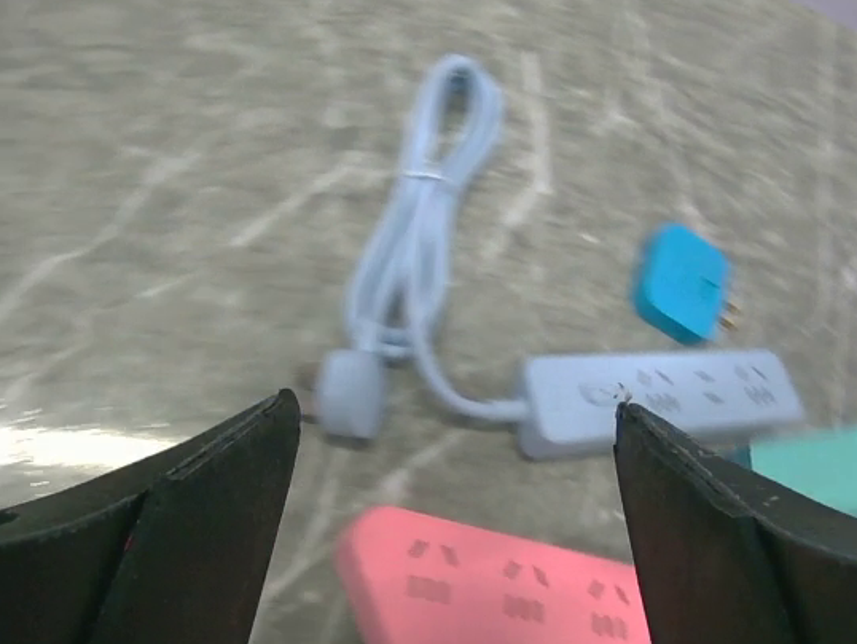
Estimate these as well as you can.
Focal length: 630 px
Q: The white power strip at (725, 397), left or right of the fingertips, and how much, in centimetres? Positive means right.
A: 13.6
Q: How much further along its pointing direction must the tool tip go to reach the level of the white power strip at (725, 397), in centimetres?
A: 10.8
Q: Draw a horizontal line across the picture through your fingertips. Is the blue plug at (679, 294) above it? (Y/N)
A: Y
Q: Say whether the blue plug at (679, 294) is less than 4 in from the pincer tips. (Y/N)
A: N
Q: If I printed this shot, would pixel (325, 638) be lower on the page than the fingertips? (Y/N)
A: Y
